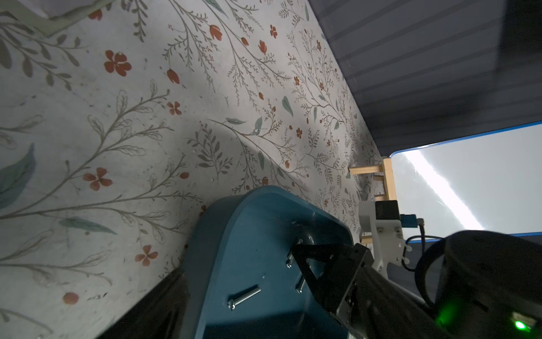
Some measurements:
**How far ahead of the fingertips, along the approach axis, is the thin screw at (234,301)?
a) 3 centimeters
b) 5 centimeters**
b) 5 centimeters

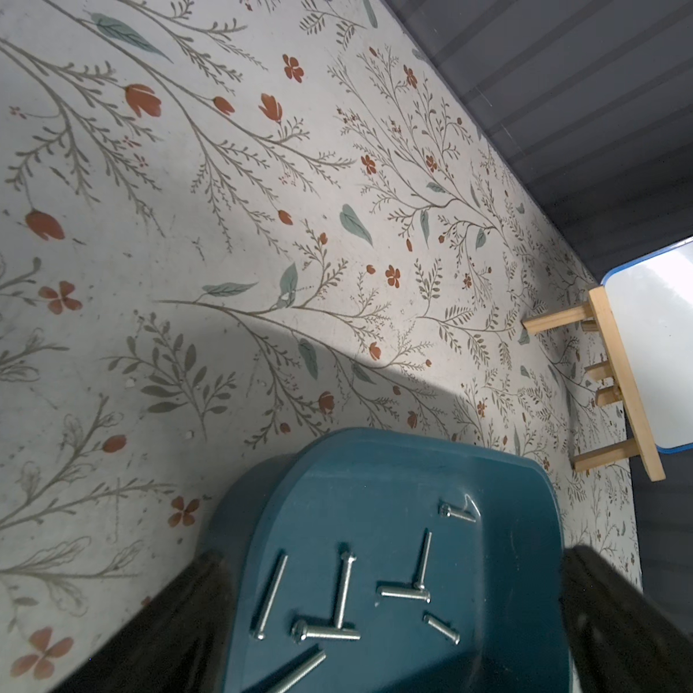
**How far ahead of the fingertips, along the approach axis, is the small wooden easel?
a) 19 centimeters
b) 31 centimeters**
b) 31 centimeters

